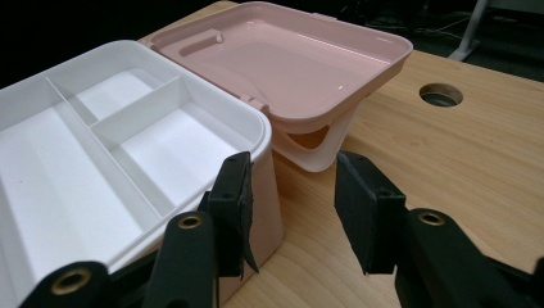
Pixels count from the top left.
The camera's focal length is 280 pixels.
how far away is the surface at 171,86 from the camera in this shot About 0.213 meters.
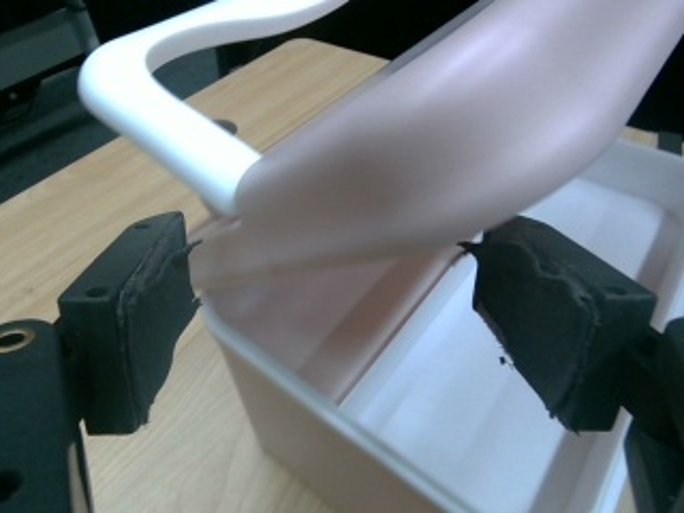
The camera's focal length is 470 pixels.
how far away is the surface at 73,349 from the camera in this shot About 0.070 meters.
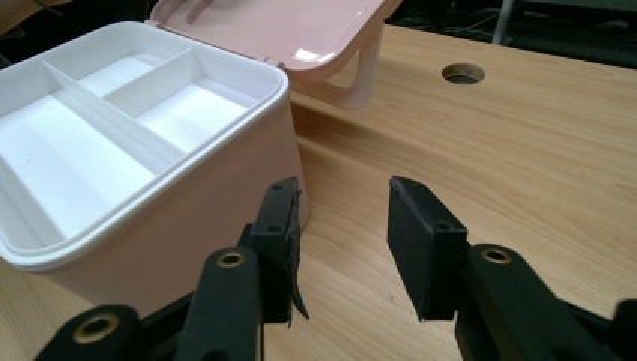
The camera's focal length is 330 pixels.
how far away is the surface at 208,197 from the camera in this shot About 0.170 meters.
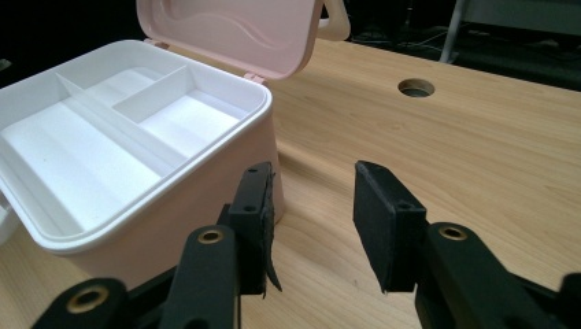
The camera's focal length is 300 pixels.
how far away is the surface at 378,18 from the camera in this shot About 1.960 meters.
